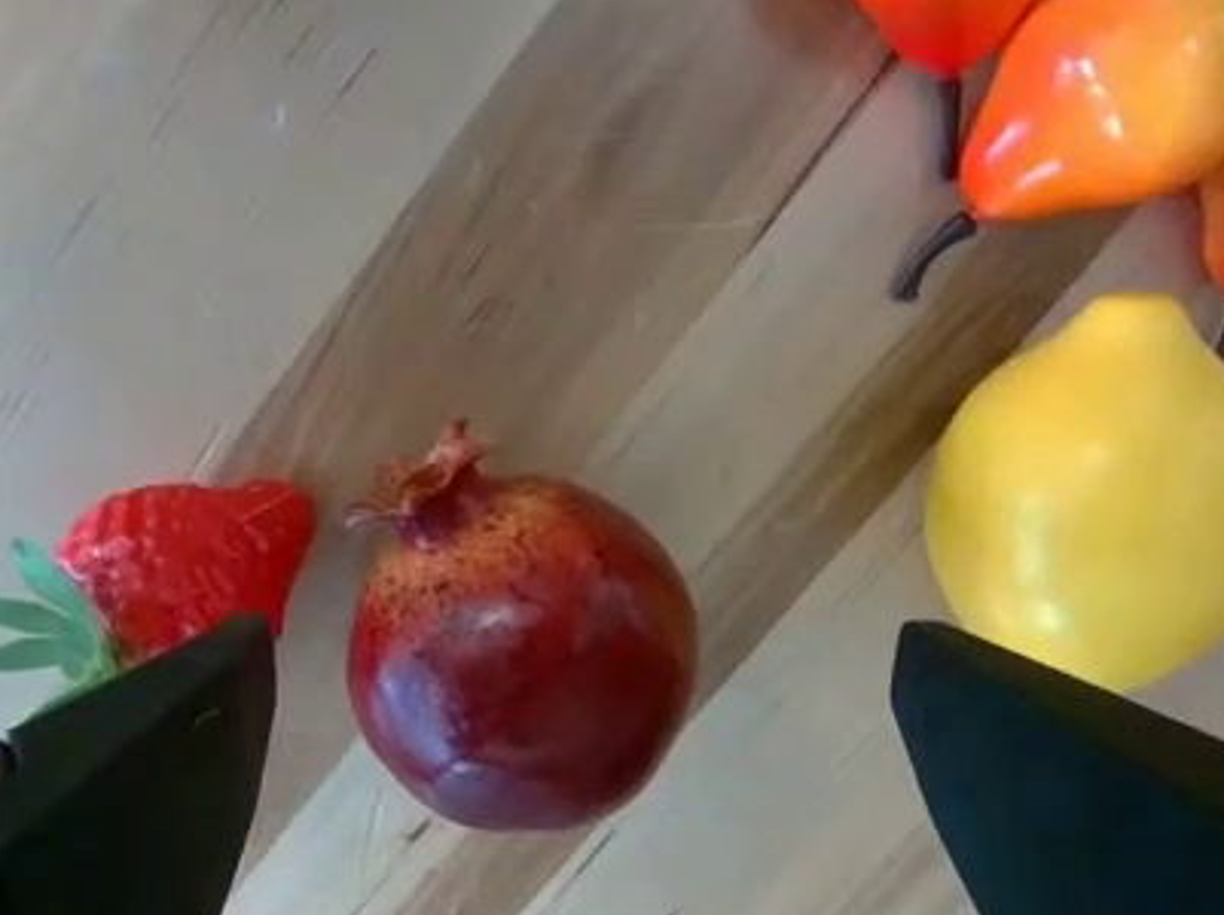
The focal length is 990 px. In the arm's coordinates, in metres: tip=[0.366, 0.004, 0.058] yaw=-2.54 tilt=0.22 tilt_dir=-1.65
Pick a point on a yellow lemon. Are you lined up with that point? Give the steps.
Yellow lemon: pixel (1103, 498)
Where the gripper would land: (570, 657)
Offset right in the image ≈ 0.069 m
Offset up in the image ≈ 0.017 m
Image right, in the arm's axes = (cos(yaw), sin(yaw)) = (cos(-2.54), sin(-2.54)) = (-0.824, -0.566)
Image up, in the arm's axes = (-sin(yaw), cos(yaw)) = (0.566, -0.824)
Move = offset right × image right + offset up × image up = 0.069 × (-0.824, -0.566) + 0.017 × (0.566, -0.824) = (-0.047, -0.053) m
New position = tip + move = (0.366, 0.004) + (-0.047, -0.053) = (0.319, -0.049) m
Distance to move = √((-0.047)² + (-0.053)²) = 0.071 m
Lined up (within 0.02 m)? 0.071 ≥ 0.02, so no
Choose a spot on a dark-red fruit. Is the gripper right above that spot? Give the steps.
Dark-red fruit: pixel (520, 651)
Where the gripper would land: (570, 657)
Offset right in the image ≈ -0.006 m
Offset up in the image ≈ 0.000 m
Image right, in the arm's axes = (cos(yaw), sin(yaw)) = (cos(-2.54), sin(-2.54)) = (-0.824, -0.566)
Image up, in the arm's axes = (-sin(yaw), cos(yaw)) = (0.566, -0.824)
Move = offset right × image right + offset up × image up = -0.006 × (-0.824, -0.566) + 0.000 × (0.566, -0.824) = (0.005, 0.003) m
New position = tip + move = (0.366, 0.004) + (0.005, 0.003) = (0.371, 0.007) m
Distance to move = √(0.005² + 0.003²) = 0.006 m
Lined up (within 0.02 m)? 0.006 < 0.02, so yes
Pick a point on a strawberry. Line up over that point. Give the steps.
Strawberry: pixel (151, 571)
Where the gripper would land: (570, 657)
Offset right in the image ≈ -0.050 m
Offset up in the image ≈ 0.008 m
Image right, in the arm's axes = (cos(yaw), sin(yaw)) = (cos(-2.54), sin(-2.54)) = (-0.824, -0.566)
Image up, in the arm's axes = (-sin(yaw), cos(yaw)) = (0.566, -0.824)
Move = offset right × image right + offset up × image up = -0.050 × (-0.824, -0.566) + 0.008 × (0.566, -0.824) = (0.046, 0.022) m
New position = tip + move = (0.366, 0.004) + (0.046, 0.022) = (0.412, 0.026) m
Distance to move = √(0.046² + 0.022²) = 0.051 m
Already lined up (within 0.02 m)? 0.051 ≥ 0.02, so no
